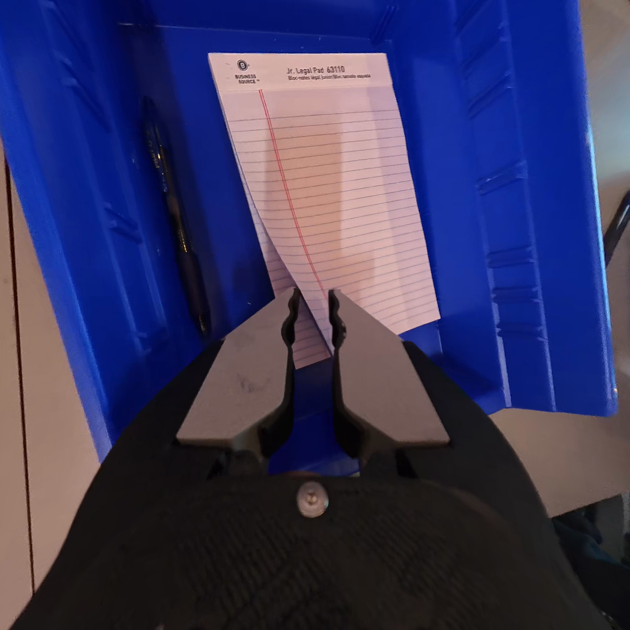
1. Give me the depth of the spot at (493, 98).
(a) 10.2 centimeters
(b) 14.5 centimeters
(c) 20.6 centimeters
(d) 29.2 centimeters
(b)
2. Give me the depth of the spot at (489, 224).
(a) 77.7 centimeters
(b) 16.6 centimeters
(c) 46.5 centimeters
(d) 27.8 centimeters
(b)
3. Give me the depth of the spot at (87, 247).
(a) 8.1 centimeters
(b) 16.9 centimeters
(a)
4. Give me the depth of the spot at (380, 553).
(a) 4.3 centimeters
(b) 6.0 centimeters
(a)
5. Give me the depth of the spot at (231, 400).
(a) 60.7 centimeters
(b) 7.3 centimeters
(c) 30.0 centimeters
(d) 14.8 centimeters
(b)
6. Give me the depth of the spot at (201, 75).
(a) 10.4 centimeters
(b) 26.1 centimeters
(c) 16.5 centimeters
(c)
